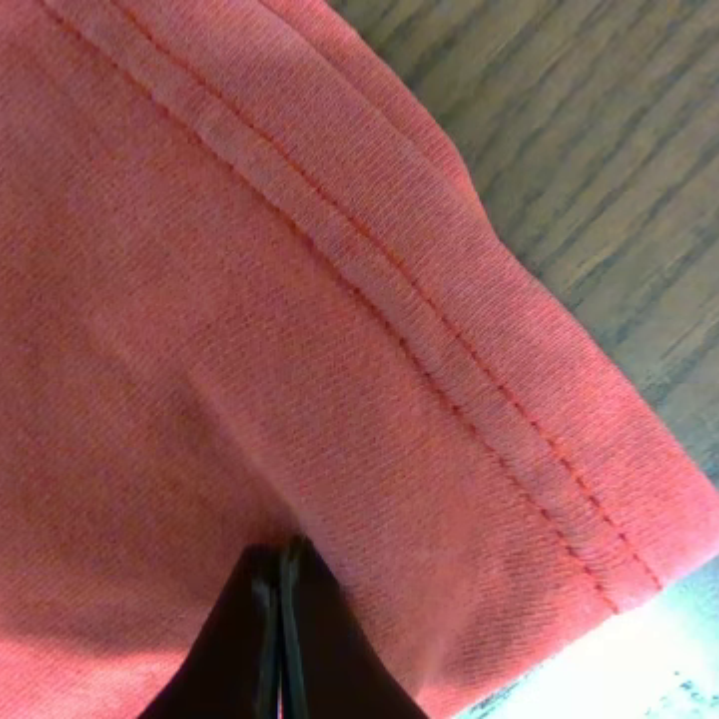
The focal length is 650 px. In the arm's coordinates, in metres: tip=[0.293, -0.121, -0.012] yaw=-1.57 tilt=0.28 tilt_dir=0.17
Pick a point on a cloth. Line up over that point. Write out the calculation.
Cloth: pixel (98, 318)
Where the gripper would land: (277, 589)
Error right in the picture ≈ -0.026 m
Error up in the picture ≈ 0.040 m
Picture right, in the arm's axes = (cos(yaw), sin(yaw)) = (cos(-1.57), sin(-1.57)) = (0.001, -1.000)
Picture up, in the arm's axes = (-sin(yaw), cos(yaw)) = (1.000, 0.001)
Move = error right × picture right + error up × picture up = -0.026 × (0.001, -1.000) + 0.040 × (1.000, 0.001) = (0.040, 0.026) m
New position = tip + move = (0.293, -0.121) + (0.040, 0.026) = (0.333, -0.095) m
Length of the move = √(0.040² + 0.026²) = 0.048 m
Lined up to begin with (within 0.02 m)? 0.048 ≥ 0.02, so no
